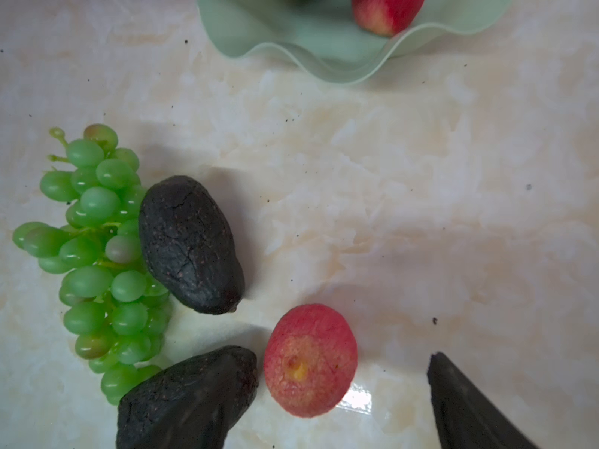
Left/right direction to push the mint-green fruit bowl at pixel x=310, y=33 to the dark avocado at pixel x=186, y=234: left.
Gripper direction (vertical, image) to get away from the mint-green fruit bowl at pixel x=310, y=33: down.
In this photo, the way the red apple at pixel x=310, y=353 must go, left or right, to reach the dark avocado at pixel x=186, y=234 is left.
Sliding the mint-green fruit bowl at pixel x=310, y=33 over to the red apple at pixel x=310, y=353 would move it in the image in this vertical direction: down.
Gripper direction (vertical, image) to get away from the dark avocado at pixel x=186, y=234: down.
